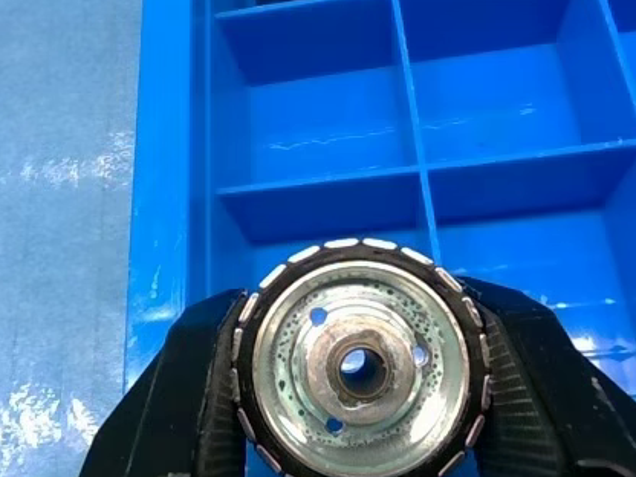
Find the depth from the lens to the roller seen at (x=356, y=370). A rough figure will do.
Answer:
9cm
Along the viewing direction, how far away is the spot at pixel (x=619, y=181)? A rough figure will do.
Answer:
16cm
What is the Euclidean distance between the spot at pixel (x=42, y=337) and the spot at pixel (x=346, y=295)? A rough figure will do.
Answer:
14cm
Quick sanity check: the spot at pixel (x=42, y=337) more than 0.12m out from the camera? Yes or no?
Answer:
yes
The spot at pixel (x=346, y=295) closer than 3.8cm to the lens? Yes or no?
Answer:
no
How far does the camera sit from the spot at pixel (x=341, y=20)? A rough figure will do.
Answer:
17cm
